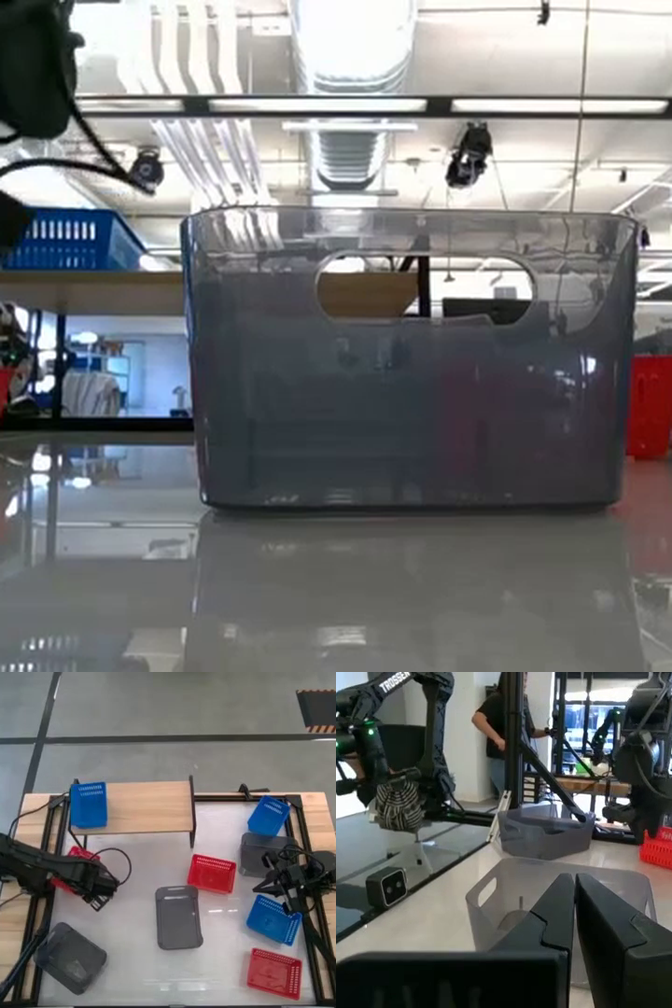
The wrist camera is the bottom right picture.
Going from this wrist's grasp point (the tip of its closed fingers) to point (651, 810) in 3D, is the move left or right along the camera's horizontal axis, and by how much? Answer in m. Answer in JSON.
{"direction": "right", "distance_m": 0.222}

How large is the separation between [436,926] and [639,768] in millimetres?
376

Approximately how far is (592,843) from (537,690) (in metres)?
2.537

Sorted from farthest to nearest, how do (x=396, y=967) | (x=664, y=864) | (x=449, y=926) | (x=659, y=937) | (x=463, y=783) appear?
(x=463, y=783), (x=664, y=864), (x=449, y=926), (x=659, y=937), (x=396, y=967)

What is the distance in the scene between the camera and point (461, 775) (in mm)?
3926

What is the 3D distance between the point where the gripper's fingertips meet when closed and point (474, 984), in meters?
0.076

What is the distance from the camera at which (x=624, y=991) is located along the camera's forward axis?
5.7cm

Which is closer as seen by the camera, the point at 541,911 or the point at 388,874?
the point at 541,911

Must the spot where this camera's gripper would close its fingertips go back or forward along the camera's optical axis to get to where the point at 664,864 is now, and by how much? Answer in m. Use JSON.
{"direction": "forward", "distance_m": 0.475}

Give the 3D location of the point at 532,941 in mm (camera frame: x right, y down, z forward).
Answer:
(6, 20, 61)

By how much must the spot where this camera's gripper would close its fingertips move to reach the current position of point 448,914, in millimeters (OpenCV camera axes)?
(-105, 87, 348)

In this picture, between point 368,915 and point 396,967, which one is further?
point 368,915

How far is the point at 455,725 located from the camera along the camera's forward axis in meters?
3.760

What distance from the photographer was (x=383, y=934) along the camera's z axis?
415 millimetres

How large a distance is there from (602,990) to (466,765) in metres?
3.946

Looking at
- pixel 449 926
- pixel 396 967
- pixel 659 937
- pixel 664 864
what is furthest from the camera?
pixel 664 864

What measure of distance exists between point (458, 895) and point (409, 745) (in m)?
1.090

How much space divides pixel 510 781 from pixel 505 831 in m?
0.183

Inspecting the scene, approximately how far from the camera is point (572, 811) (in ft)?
2.526

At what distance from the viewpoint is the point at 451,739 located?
3820mm

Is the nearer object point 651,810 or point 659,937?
point 659,937

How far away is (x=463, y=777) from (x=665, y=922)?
12.156 ft

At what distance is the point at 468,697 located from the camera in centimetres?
361.1

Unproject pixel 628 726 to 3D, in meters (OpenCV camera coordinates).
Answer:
(0.185, -0.169, 0.433)

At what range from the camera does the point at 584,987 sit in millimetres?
304

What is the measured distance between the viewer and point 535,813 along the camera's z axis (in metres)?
0.781

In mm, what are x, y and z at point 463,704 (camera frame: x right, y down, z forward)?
(-451, -1557, 3655)
